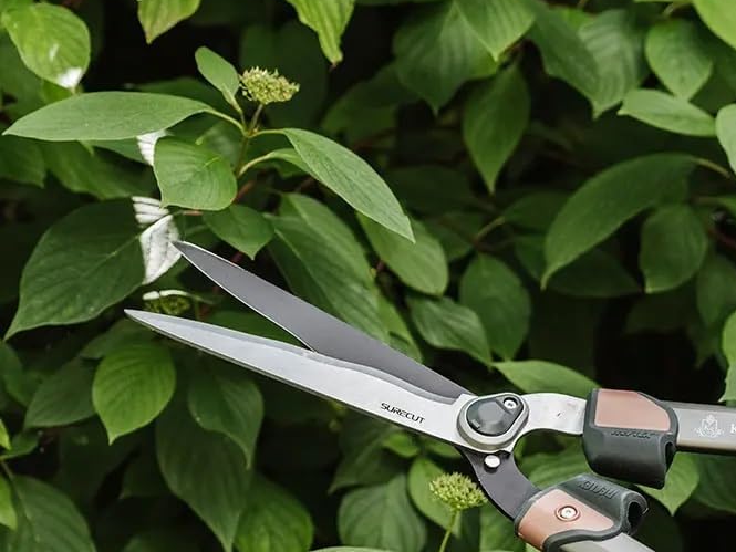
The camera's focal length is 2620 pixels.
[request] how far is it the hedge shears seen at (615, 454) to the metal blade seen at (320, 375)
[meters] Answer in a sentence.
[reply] The Euclidean distance from the hedge shears seen at (615, 454) to the metal blade seen at (320, 375) measures 0.17 m.
